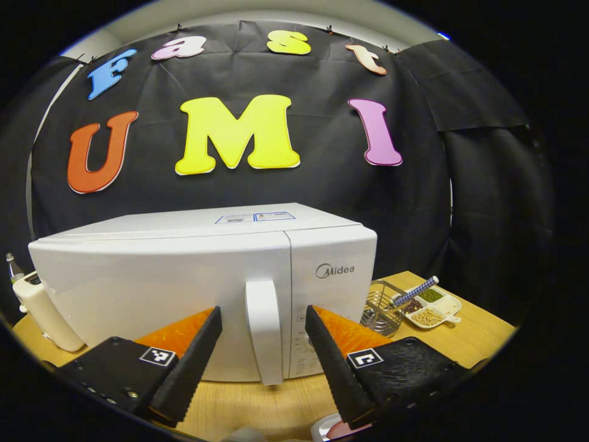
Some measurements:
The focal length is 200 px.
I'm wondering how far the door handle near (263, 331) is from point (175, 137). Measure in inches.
approximately 21.8 in
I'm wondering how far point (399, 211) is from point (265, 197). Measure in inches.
approximately 17.1 in
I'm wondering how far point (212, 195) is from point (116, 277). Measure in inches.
approximately 15.5 in
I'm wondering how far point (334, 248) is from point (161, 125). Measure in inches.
approximately 22.9 in
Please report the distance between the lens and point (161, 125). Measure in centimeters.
approximately 39.8 cm
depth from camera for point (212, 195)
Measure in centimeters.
approximately 46.3 cm
